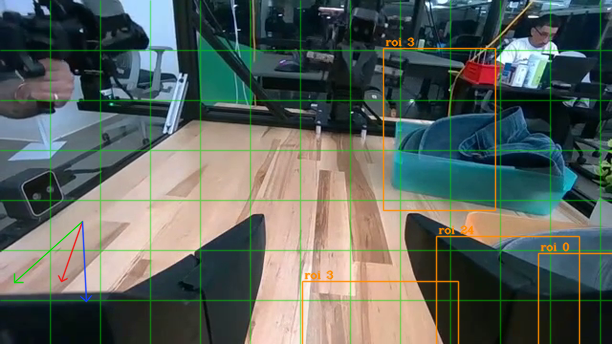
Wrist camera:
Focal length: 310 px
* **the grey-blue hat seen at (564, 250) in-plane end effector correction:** right by 23 centimetres, then down by 12 centimetres
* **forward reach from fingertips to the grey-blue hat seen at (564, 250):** 15 centimetres
